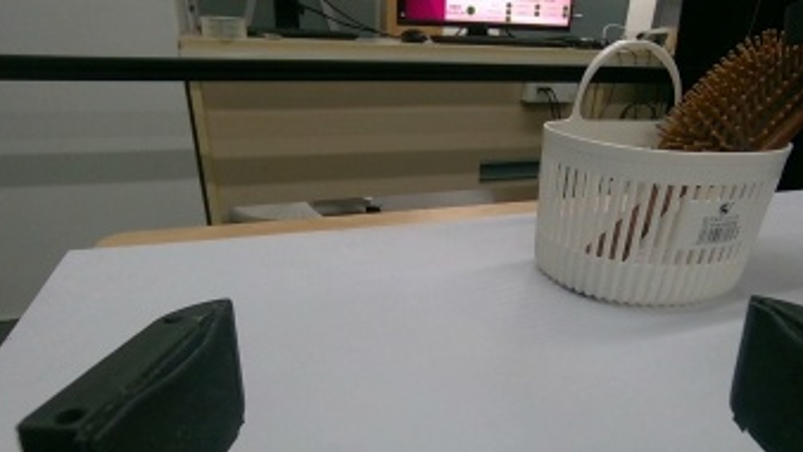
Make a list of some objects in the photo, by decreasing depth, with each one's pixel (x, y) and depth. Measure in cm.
- power outlet: [533, 91], 153.5 cm
- white plastic basket: [621, 217], 31.0 cm

